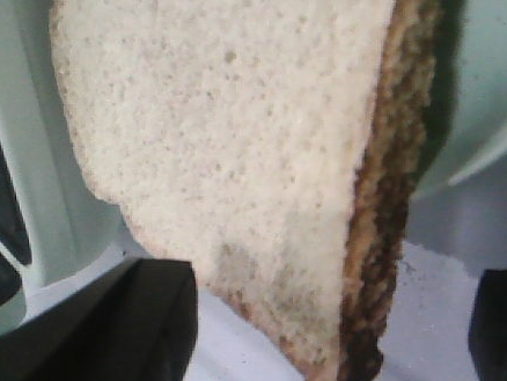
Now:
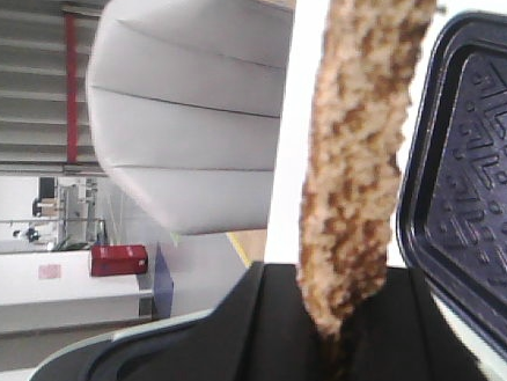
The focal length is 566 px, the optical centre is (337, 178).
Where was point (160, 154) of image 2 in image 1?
out of view
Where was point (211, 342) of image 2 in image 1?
on the gripper
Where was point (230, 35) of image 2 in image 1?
out of view
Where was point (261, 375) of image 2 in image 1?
on the gripper
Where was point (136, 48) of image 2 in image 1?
out of view
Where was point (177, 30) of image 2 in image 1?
out of view
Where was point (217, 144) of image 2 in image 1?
out of view
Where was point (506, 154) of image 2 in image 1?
out of view
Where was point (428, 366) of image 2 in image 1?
on the gripper
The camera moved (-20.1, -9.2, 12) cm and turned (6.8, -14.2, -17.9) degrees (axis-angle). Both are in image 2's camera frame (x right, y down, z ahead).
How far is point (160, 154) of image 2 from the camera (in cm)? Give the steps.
In image 1: out of view, so can't triangulate
Estimated depth: about 115.2 cm
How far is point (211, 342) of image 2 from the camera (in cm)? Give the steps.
In image 1: it moves with the camera, so can't triangulate
Estimated depth: about 8.2 cm
